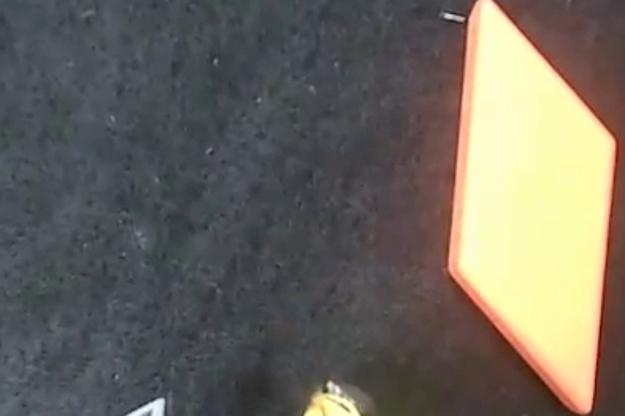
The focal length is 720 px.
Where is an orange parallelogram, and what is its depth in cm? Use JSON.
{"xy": [535, 162], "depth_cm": 12.5}
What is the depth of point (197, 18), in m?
0.135
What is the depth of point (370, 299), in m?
0.134
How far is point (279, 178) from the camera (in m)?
0.135
